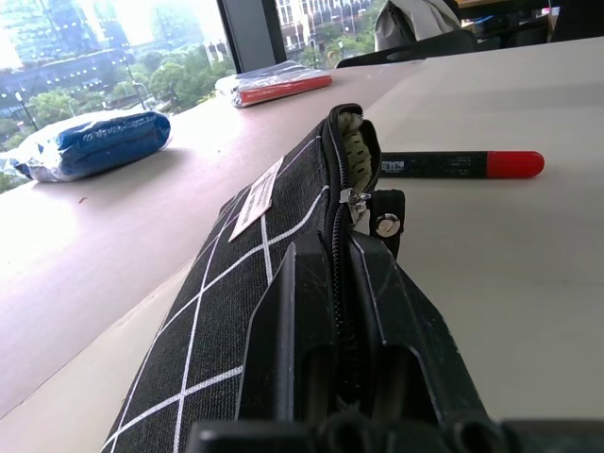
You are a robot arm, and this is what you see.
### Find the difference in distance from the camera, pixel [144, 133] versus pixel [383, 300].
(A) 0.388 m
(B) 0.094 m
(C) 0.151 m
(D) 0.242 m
A

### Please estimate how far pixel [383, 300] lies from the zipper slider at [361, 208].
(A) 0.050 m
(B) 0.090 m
A

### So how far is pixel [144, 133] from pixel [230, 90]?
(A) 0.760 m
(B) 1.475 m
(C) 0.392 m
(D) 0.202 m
D

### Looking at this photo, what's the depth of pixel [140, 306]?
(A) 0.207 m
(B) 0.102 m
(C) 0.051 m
A

